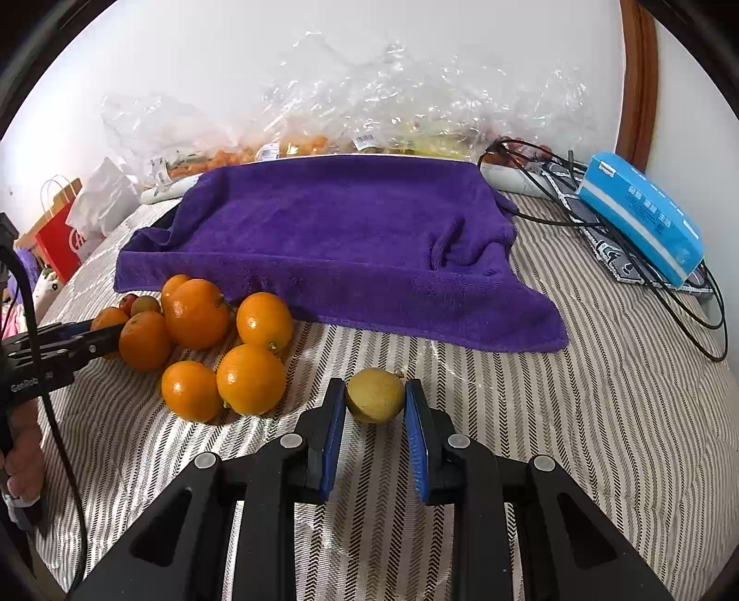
Distance of the spot at pixel <159, 202> from the lens, in m?
The estimated depth of the spot at pixel <159, 202> from the camera is 0.380 meters.
Distance of the spot at pixel <398, 507> from the lens, in m?
The estimated depth of the spot at pixel <398, 507> from the camera is 0.098 meters.
Distance of the spot at pixel <335, 187> from the lens, in m?
The estimated depth of the spot at pixel <335, 187> from the camera is 0.297 meters.
Distance of the spot at pixel <437, 88> from the lens, in m?
The estimated depth of the spot at pixel <437, 88> from the camera is 0.290 meters.
Distance of the spot at pixel <215, 196> from the lens, in m?
The estimated depth of the spot at pixel <215, 196> from the camera is 0.293 meters.
Distance of the spot at pixel <380, 480> from the lens, in m?
The estimated depth of the spot at pixel <380, 480> from the camera is 0.107 meters.
